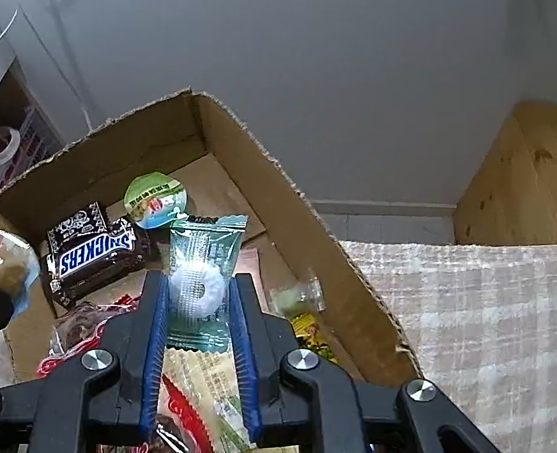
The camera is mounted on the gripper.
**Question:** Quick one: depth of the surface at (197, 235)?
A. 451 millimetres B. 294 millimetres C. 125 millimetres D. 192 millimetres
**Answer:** C

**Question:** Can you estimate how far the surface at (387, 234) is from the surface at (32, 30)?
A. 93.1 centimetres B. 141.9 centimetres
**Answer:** A

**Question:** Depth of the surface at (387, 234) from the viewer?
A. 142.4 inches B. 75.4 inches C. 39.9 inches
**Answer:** C

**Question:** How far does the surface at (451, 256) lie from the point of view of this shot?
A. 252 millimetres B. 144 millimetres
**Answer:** A

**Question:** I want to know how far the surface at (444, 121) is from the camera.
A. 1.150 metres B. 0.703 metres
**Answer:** B

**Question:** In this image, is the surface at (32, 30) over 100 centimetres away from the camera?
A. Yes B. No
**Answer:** B

